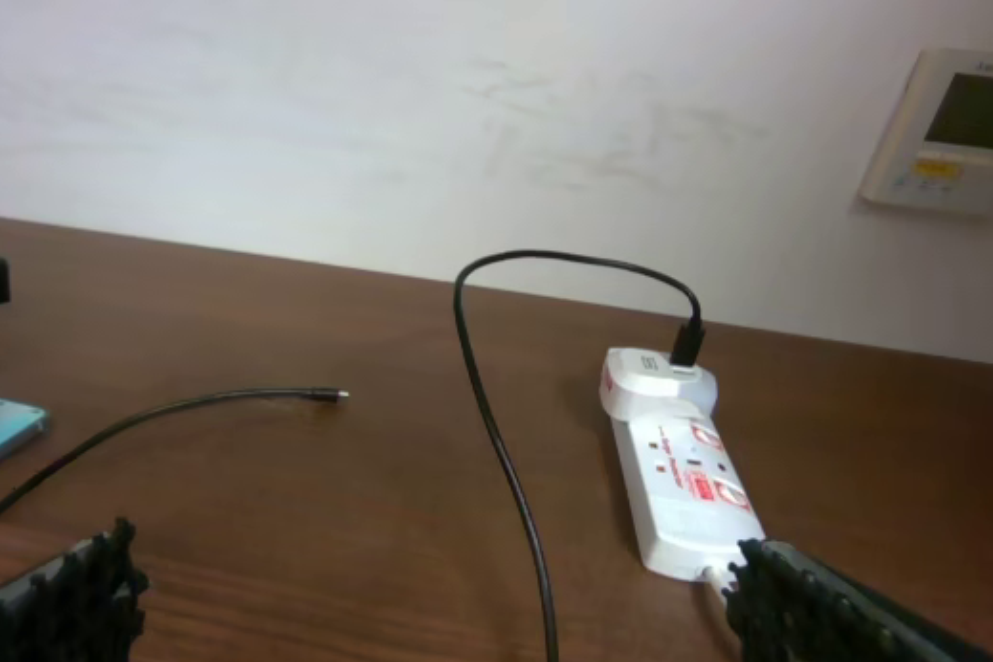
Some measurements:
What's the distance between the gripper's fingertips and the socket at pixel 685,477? Approx. 299mm.
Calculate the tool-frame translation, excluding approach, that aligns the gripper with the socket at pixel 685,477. Right: 140mm, down: 146mm.
